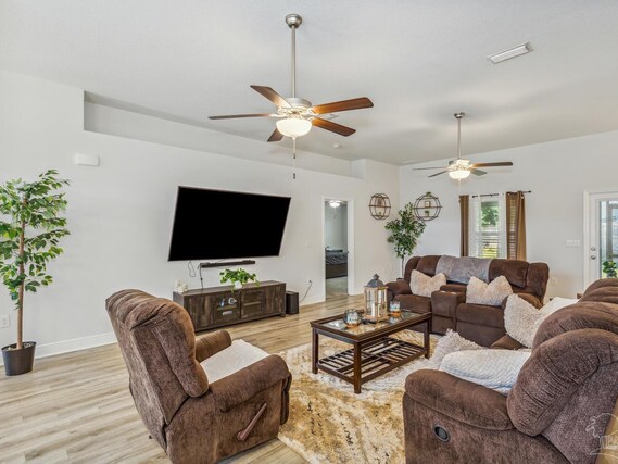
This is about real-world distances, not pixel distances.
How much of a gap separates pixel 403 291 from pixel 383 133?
2524 mm

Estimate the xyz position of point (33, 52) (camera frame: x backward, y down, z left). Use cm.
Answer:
(-318, -162, 249)

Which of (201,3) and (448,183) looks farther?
(448,183)

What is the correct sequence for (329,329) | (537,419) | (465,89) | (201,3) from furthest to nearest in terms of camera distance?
(465,89)
(329,329)
(201,3)
(537,419)

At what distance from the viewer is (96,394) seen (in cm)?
290

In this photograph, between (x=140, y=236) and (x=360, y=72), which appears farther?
(x=140, y=236)

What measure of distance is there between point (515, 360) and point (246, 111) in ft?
13.2

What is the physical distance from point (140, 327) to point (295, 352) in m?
2.44

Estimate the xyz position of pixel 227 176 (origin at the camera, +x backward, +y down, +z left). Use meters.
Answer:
(-5.24, -0.84, 1.23)

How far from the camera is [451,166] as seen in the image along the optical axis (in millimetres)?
4763

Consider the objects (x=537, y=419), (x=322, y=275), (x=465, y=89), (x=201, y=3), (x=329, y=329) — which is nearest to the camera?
(x=537, y=419)

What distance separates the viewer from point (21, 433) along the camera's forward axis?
238 cm

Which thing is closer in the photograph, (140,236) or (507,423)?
(507,423)

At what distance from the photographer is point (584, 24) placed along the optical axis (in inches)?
100

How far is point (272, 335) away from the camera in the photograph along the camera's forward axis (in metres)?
4.50

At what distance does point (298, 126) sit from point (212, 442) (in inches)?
86.3

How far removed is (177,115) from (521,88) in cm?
429

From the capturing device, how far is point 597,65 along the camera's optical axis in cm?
318

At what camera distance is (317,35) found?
109 inches

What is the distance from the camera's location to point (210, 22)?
265cm

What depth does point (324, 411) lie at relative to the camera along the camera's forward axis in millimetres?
2540

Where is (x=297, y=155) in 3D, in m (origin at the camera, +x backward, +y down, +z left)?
(-6.52, -1.45, 0.22)

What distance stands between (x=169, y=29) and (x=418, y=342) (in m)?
4.05
